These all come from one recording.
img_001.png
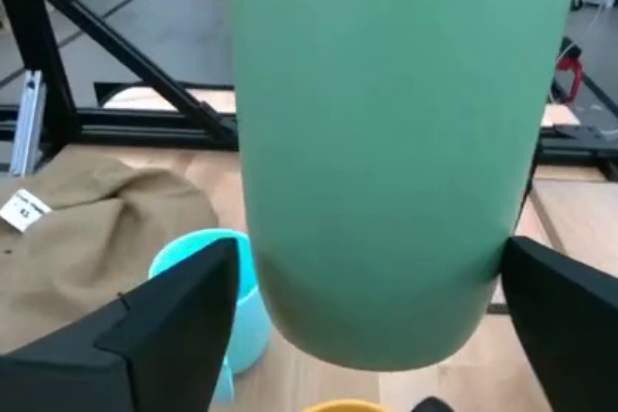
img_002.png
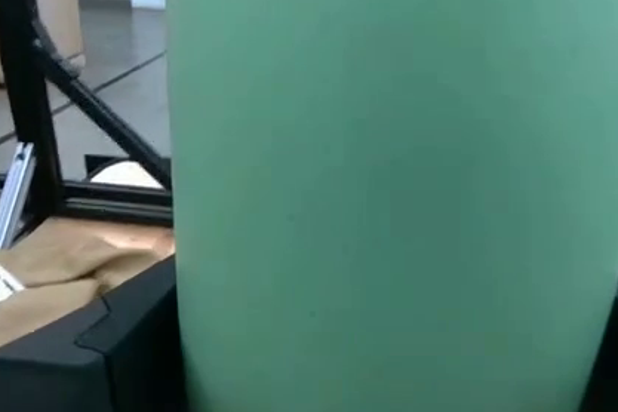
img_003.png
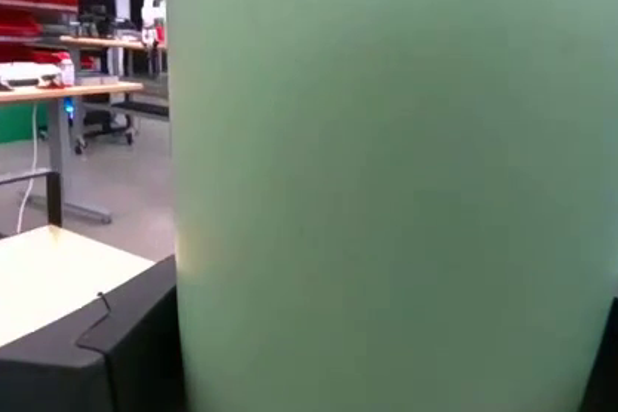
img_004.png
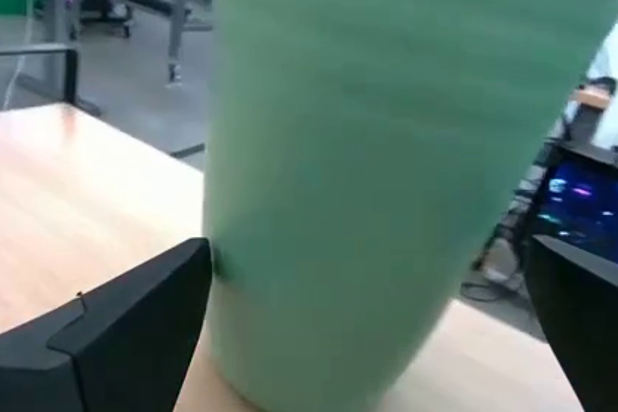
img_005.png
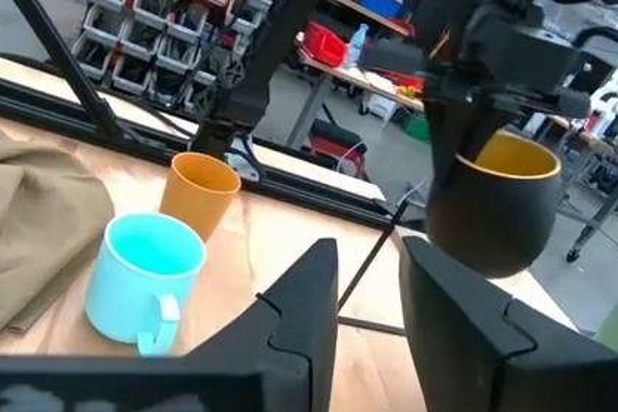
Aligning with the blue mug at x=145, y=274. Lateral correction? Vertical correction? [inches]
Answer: left: 6 inches / down: 6 inches
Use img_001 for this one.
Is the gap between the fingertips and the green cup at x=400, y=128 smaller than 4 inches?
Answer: yes
